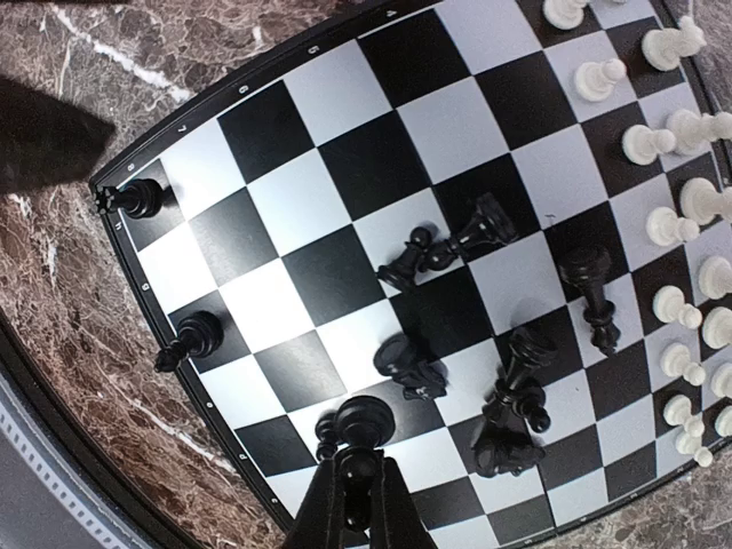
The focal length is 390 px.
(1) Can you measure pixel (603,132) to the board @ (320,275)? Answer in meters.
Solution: 0.125 m
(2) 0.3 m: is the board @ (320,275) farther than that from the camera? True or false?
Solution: False
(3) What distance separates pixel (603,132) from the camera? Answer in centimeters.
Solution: 12.4 cm
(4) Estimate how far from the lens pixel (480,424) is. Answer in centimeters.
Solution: 15.5 cm
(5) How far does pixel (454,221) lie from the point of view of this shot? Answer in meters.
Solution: 0.139 m
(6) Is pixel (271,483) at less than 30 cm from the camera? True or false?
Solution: True
